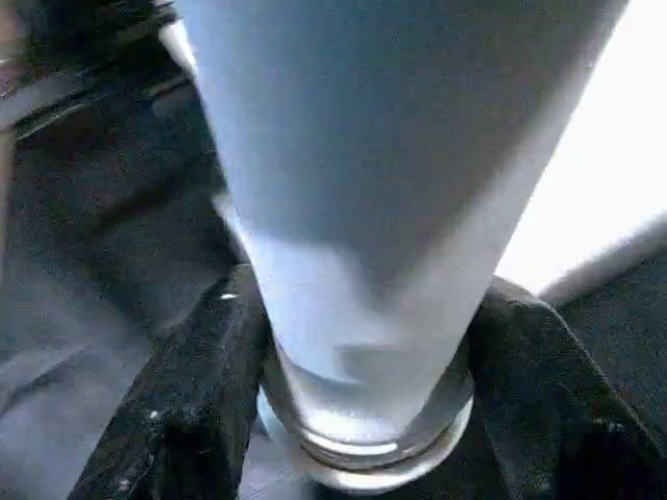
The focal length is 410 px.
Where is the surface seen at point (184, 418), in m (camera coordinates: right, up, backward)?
(-0.021, -0.023, -0.057)

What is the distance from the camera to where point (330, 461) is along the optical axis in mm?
94

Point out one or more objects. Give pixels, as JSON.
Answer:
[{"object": "leg", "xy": [386, 208]}]

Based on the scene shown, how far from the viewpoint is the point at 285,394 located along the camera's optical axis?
0.090 meters

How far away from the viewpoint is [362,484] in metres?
0.093

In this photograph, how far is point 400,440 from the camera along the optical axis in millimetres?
91

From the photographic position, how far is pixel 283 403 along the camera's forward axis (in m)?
0.091

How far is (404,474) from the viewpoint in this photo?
3.69 inches

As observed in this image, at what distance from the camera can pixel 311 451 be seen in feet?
0.308

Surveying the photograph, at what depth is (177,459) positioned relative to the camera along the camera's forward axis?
2.28 inches
